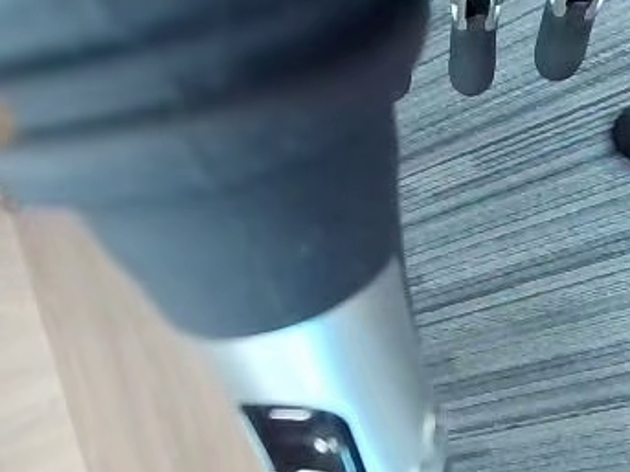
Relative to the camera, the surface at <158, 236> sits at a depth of 5.9 centimetres.
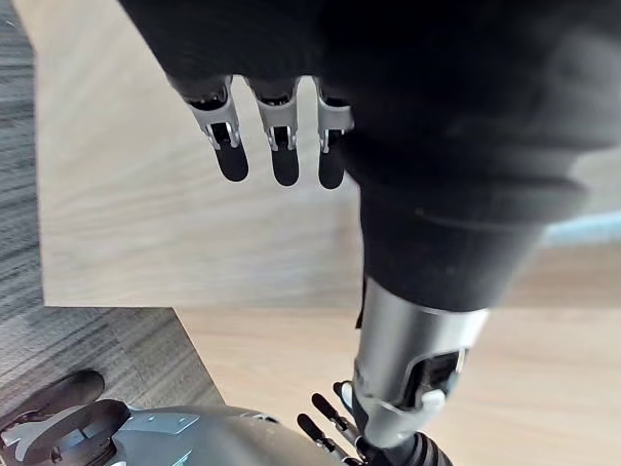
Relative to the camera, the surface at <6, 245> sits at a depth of 51.9 centimetres.
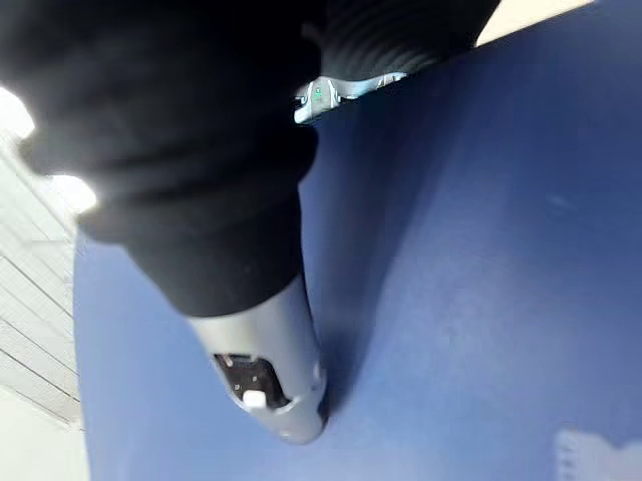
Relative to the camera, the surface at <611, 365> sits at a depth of 8.0 centimetres.
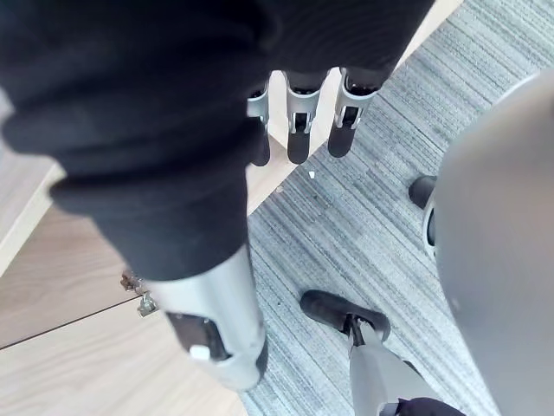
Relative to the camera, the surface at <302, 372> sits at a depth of 61.1 centimetres.
